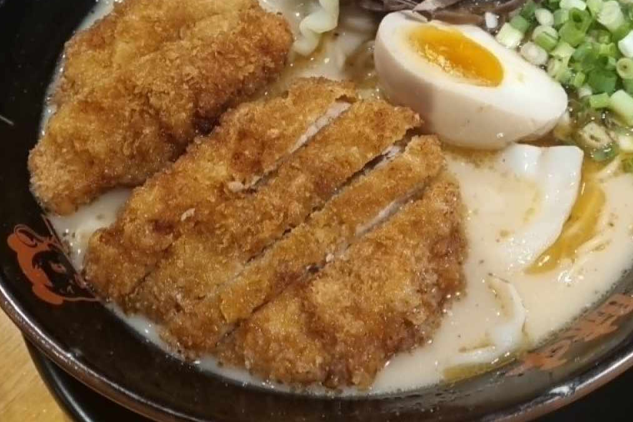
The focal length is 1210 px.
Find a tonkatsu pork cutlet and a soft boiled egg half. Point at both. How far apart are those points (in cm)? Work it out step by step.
Tonkatsu pork cutlet: pixel (292, 232), depth ≈ 32.5 cm
Soft boiled egg half: pixel (465, 83), depth ≈ 34.6 cm
Difference across the image ≈ 6.3 cm
Depth difference = 34.6 − 32.5 = 2.1 cm
Distance = √(difference across the image² + depth difference²) = √(6.3² + 2.1²) = 6.6 cm
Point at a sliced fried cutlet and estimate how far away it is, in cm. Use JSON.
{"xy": [266, 207], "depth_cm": 32.7}
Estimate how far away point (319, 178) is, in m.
0.332
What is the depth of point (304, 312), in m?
0.311
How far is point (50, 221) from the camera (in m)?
0.337
